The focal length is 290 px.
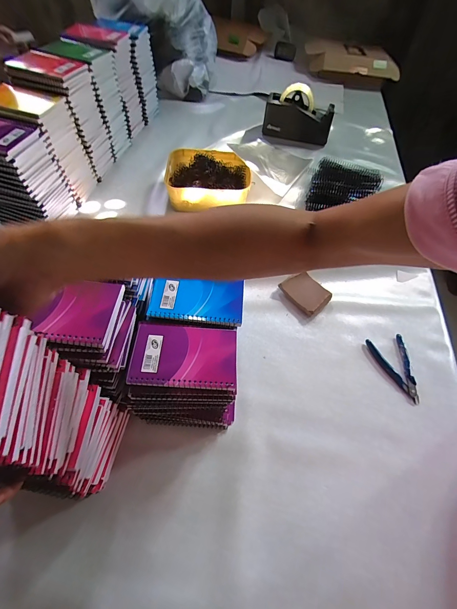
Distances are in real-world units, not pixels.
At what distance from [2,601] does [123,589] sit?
126 millimetres

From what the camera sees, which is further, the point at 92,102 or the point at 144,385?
the point at 92,102

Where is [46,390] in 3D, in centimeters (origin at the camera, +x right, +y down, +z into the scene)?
(-15.6, 7.4, 24.5)

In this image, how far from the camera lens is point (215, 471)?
400 millimetres

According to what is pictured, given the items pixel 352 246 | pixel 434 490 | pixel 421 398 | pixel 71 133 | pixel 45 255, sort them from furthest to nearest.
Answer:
pixel 71 133 > pixel 421 398 > pixel 434 490 > pixel 352 246 > pixel 45 255

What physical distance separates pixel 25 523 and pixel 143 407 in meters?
0.189

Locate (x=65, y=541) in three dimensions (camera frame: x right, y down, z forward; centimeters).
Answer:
(-19.7, 28.6, 34.5)

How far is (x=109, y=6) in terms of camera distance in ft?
2.890

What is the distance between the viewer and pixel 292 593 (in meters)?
0.340

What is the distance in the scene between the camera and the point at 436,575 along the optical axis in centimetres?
34.7

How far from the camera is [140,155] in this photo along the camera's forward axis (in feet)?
2.805

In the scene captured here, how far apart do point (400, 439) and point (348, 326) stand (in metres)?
0.201

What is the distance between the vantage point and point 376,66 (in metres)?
1.218

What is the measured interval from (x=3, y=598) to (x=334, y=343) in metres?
0.548

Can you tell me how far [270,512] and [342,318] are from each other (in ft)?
1.141

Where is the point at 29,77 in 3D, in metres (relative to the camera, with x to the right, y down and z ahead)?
(-0.393, -0.450, 0.565)

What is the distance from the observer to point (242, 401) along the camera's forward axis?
45.3 cm

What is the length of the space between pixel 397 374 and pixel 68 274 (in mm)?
520

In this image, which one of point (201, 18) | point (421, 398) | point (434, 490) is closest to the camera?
point (434, 490)

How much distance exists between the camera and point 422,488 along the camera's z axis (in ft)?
1.308

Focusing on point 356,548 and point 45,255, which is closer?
point 45,255

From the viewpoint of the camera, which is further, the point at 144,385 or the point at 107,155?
the point at 107,155

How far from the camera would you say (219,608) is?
0.326 m
